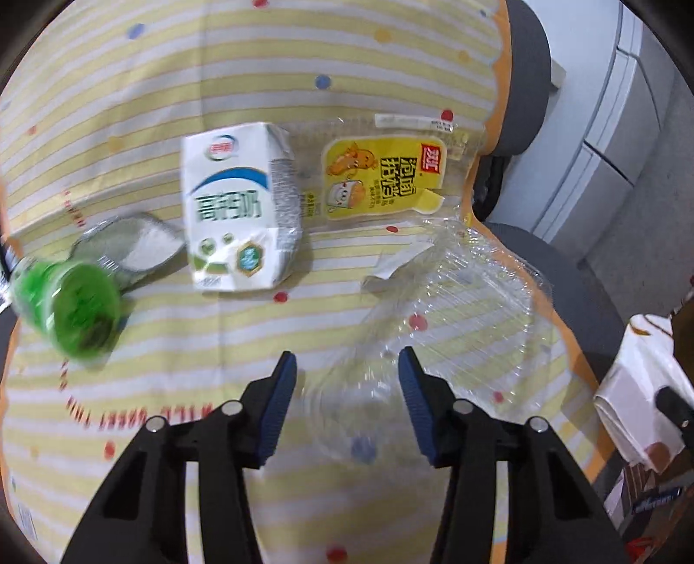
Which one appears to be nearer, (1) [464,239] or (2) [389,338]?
(2) [389,338]

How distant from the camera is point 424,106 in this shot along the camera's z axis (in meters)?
0.185

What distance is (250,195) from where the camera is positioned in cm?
14.7

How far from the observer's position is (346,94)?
161 mm

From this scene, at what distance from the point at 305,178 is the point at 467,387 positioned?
0.194 m

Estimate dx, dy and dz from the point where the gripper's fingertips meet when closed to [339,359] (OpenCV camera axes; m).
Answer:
(-0.004, 0.005, 0.027)

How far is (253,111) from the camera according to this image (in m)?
0.151

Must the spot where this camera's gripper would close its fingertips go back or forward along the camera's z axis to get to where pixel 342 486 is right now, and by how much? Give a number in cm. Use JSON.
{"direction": "back", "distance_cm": 2.3}

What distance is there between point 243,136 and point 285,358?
125mm

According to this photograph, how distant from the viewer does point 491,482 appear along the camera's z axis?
0.046 meters

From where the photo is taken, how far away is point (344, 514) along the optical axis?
9.7cm

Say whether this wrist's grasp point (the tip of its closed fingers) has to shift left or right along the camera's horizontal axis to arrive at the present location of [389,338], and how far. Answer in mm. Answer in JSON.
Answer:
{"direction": "right", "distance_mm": 29}

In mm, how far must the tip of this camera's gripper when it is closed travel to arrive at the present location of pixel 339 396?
25

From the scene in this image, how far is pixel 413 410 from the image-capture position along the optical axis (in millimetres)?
93

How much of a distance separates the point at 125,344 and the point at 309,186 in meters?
0.185

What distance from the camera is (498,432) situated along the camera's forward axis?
6.7cm

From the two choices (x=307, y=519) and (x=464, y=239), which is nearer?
(x=307, y=519)

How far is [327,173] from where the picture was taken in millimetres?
199

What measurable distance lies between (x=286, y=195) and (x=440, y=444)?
0.479ft

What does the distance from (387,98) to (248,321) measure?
0.200 metres

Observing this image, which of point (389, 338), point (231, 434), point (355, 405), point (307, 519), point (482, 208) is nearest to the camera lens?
point (231, 434)

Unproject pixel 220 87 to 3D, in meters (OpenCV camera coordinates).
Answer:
(-0.086, -0.141, 0.128)

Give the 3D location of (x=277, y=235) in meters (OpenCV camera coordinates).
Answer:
(-0.043, -0.036, 0.159)

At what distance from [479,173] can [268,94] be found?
0.273 m

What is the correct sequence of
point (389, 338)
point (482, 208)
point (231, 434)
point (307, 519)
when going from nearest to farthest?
point (231, 434)
point (307, 519)
point (389, 338)
point (482, 208)

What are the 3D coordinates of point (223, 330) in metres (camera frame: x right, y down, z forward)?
(-0.078, 0.024, 0.157)

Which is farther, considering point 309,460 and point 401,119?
point 401,119
